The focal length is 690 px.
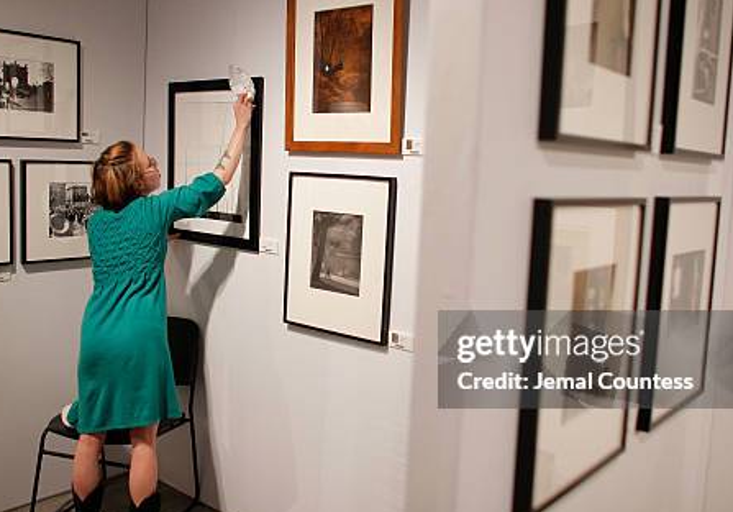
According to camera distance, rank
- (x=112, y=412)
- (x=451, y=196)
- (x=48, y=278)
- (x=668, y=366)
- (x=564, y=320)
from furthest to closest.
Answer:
1. (x=48, y=278)
2. (x=112, y=412)
3. (x=668, y=366)
4. (x=564, y=320)
5. (x=451, y=196)

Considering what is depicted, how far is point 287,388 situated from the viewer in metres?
2.89

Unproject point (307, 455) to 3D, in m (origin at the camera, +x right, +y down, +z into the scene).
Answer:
(-0.25, 0.82, 2.85)

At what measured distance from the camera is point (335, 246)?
2646 millimetres

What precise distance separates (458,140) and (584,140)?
0.97ft

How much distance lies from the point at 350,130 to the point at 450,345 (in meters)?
1.62

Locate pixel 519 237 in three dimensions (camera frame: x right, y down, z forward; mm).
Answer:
(245, -31, 1114)

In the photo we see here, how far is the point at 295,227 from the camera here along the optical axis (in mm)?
2765

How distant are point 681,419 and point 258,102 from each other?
6.41 ft

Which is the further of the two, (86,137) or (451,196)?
(86,137)

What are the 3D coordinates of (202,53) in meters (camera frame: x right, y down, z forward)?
(-0.75, -0.92, 3.10)

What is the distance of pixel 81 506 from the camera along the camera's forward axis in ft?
9.04

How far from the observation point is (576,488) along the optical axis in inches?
53.3

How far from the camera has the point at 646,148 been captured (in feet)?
4.76

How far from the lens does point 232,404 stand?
10.2 ft

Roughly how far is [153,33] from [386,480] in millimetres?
2353

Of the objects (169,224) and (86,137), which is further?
(86,137)

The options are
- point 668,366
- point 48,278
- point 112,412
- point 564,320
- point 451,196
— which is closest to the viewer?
point 451,196

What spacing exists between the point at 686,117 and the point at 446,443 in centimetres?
104

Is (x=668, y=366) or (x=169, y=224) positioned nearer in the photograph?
(x=668, y=366)

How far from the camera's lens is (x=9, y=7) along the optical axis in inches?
113

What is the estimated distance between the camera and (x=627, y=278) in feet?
4.73

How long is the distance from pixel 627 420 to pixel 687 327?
0.43 metres
